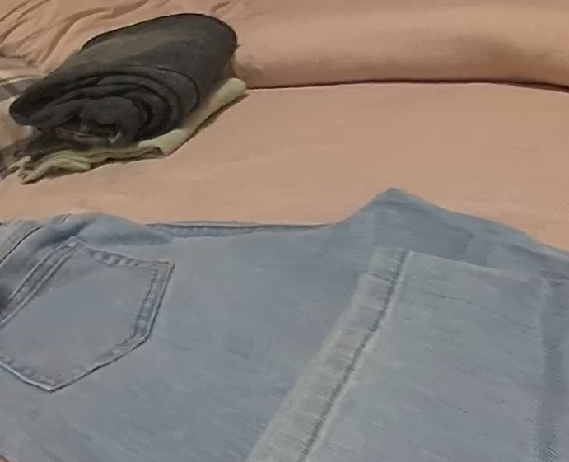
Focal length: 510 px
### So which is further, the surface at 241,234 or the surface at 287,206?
the surface at 287,206

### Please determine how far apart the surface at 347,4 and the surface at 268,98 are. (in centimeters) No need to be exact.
23 centimeters

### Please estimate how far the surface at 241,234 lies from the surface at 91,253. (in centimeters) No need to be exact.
9 centimeters

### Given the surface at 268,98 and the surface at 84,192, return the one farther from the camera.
the surface at 268,98

